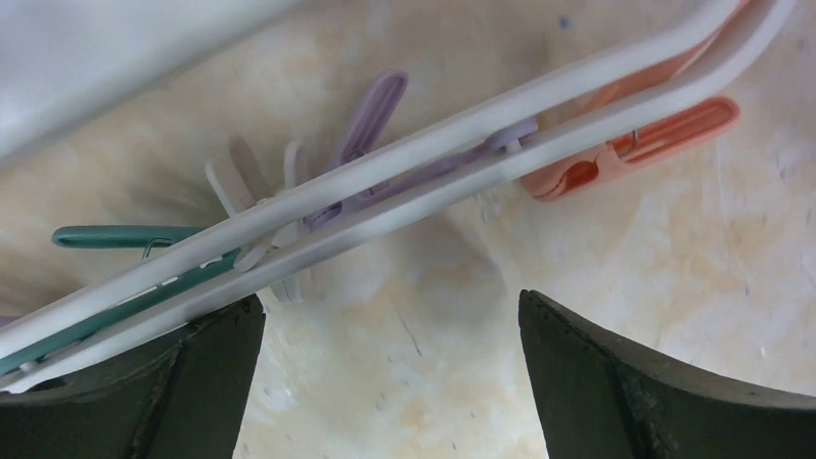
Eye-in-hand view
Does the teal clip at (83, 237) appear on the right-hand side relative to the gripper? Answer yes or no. no
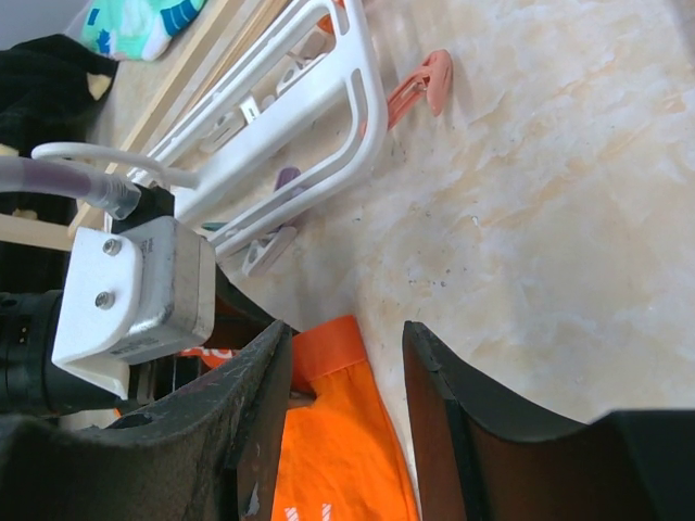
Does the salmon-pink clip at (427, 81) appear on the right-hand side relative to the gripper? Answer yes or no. yes
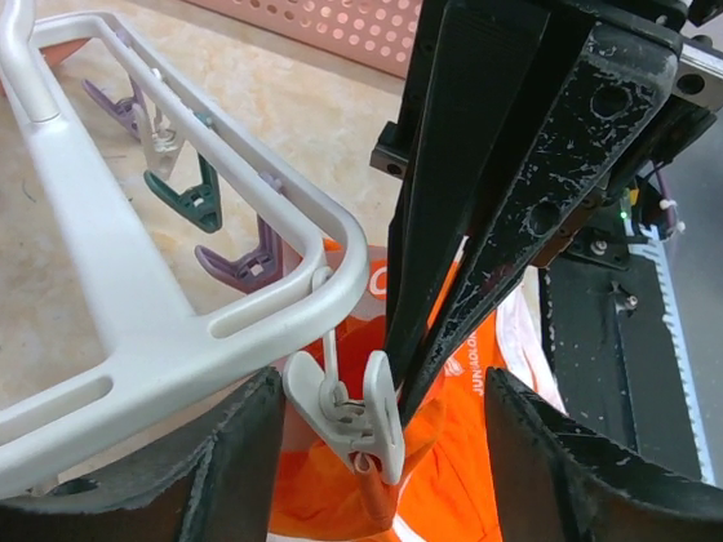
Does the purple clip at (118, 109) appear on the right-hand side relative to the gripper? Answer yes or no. no
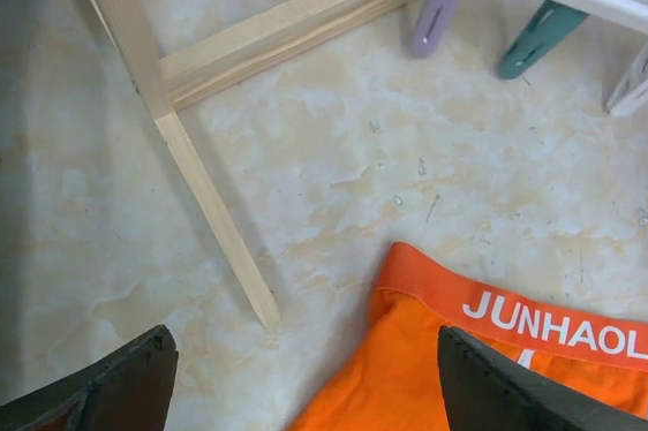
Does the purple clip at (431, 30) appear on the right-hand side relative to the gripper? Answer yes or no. yes
